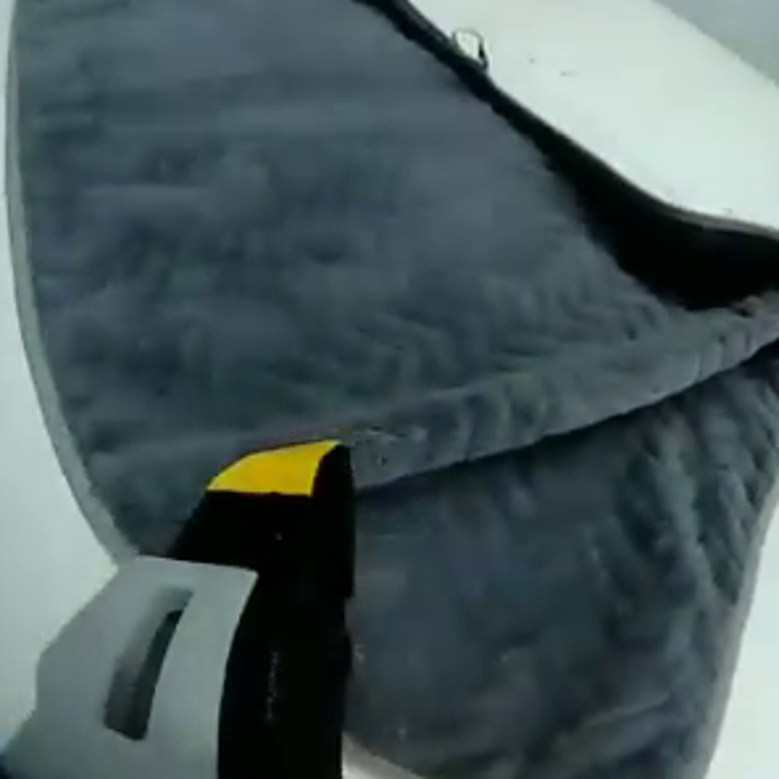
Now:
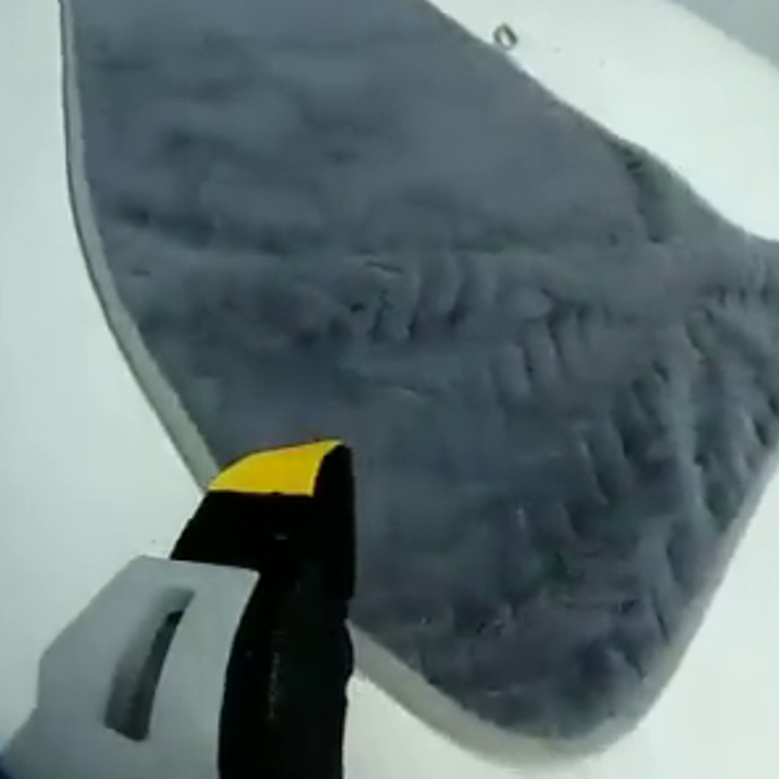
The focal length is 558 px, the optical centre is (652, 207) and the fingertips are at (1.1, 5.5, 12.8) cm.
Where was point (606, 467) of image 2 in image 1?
[619, 562]
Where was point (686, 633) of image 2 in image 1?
[715, 720]
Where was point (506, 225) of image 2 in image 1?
[480, 277]
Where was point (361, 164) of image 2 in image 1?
[324, 206]
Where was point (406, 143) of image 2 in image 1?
[378, 179]
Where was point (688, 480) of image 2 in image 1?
[697, 566]
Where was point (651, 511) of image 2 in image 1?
[670, 605]
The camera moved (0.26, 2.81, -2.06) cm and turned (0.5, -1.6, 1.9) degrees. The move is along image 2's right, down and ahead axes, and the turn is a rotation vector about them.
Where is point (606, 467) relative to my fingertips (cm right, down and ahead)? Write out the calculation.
Same point in image 1: (619, 562)
Lens distortion: too large to triangulate
Depth ≈ 18.3 cm
Right of the camera ≈ -1.6 cm
Down from the camera ≈ 9.3 cm
Offset = (right, down, depth) - fingertips = (-1.6, 9.3, 18.3) - (1.1, 5.5, 12.8) = (-2.7, 3.8, 5.5) cm
If I closed now, would that point be between the fingertips? no
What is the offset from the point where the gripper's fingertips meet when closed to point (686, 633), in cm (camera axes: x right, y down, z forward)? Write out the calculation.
Same point in image 1: (715, 720)
Lens distortion: too large to triangulate
Depth ≈ 14.0 cm
Right of the camera ≈ 1.1 cm
Down from the camera ≈ 13.6 cm
Offset = (right, down, depth) - fingertips = (1.1, 13.6, 14.0) - (1.1, 5.5, 12.8) = (0.0, 8.1, 1.2) cm
If I closed now, would that point be between the fingertips? no
